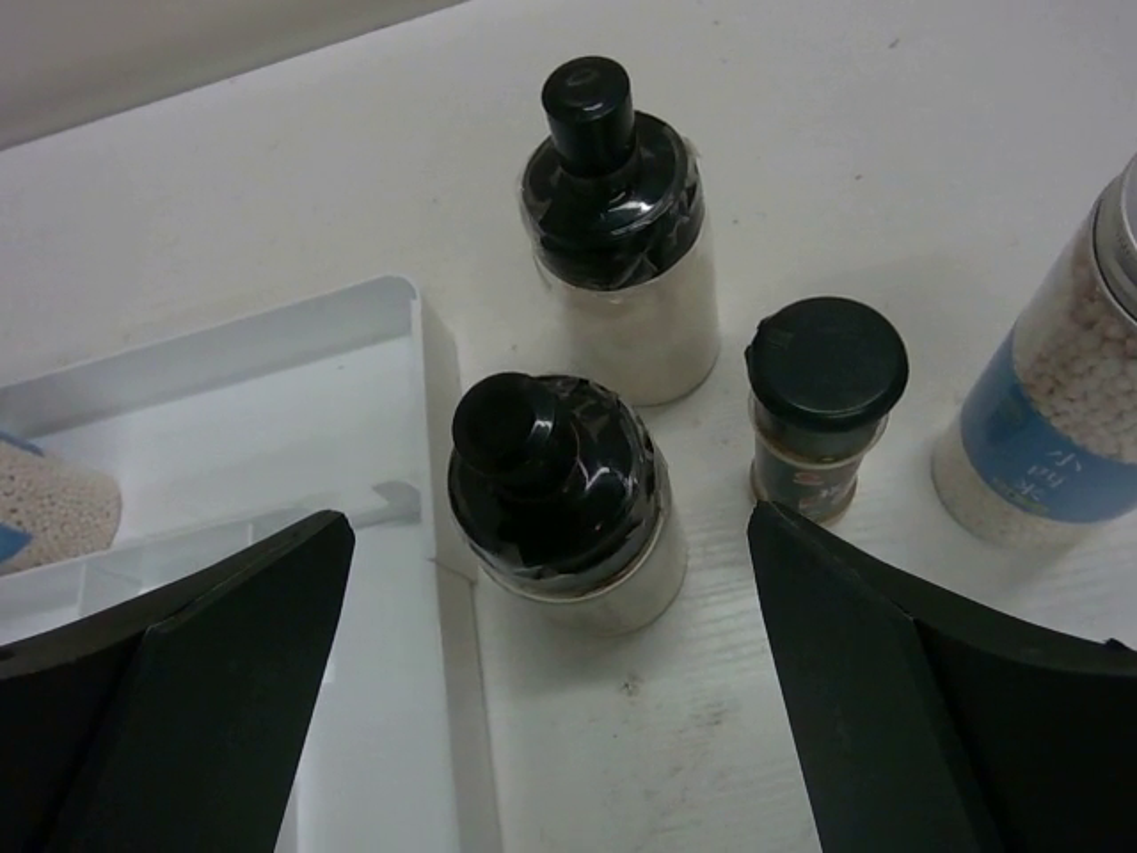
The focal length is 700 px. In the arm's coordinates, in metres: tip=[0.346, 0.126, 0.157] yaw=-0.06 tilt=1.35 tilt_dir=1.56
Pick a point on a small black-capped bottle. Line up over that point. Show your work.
Small black-capped bottle: pixel (558, 487)
Where the gripper would land: (585, 566)
Error right in the image: about -0.002 m
Error up in the image: about 0.015 m
Image right, in the arm's axes = (cos(yaw), sin(yaw)) = (cos(-0.06), sin(-0.06)) = (0.998, -0.060)
Image up, in the arm's axes = (-sin(yaw), cos(yaw)) = (0.060, 0.998)
Move = error right * image right + error up * image up = -0.002 * (0.998, -0.060) + 0.015 * (0.060, 0.998) = (-0.001, 0.015) m
Target = tip + move = (0.346, 0.126) + (-0.001, 0.015) = (0.345, 0.141) m
Length of the move = sqrt((-0.001)^2 + 0.015^2) = 0.015 m
Lined up before the move (within 0.02 m)? 0.015 < 0.02, so yes
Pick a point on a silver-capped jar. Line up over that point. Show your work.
Silver-capped jar: pixel (1036, 457)
Where the gripper would land: (585, 566)
Error right in the image: about 0.122 m
Error up in the image: about 0.028 m
Image right, in the arm's axes = (cos(yaw), sin(yaw)) = (cos(-0.06), sin(-0.06)) = (0.998, -0.060)
Image up, in the arm's axes = (-sin(yaw), cos(yaw)) = (0.060, 0.998)
Move = error right * image right + error up * image up = 0.122 * (0.998, -0.060) + 0.028 * (0.060, 0.998) = (0.123, 0.021) m
Target = tip + move = (0.346, 0.126) + (0.123, 0.021) = (0.469, 0.147) m
Length of the move = sqrt(0.123^2 + 0.021^2) = 0.125 m
Lined up before the move (within 0.02 m)? 0.125 >= 0.02, so no
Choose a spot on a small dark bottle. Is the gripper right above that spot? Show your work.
Small dark bottle: pixel (826, 359)
Where the gripper would land: (585, 566)
Error right in the image: about 0.067 m
Error up in the image: about 0.049 m
Image right, in the arm's axes = (cos(yaw), sin(yaw)) = (cos(-0.06), sin(-0.06)) = (0.998, -0.060)
Image up, in the arm's axes = (-sin(yaw), cos(yaw)) = (0.060, 0.998)
Move = error right * image right + error up * image up = 0.067 * (0.998, -0.060) + 0.049 * (0.060, 0.998) = (0.070, 0.045) m
Target = tip + move = (0.346, 0.126) + (0.070, 0.045) = (0.416, 0.171) m
Length of the move = sqrt(0.070^2 + 0.045^2) = 0.083 m
Lined up (within 0.02 m)? 0.083 >= 0.02, so no
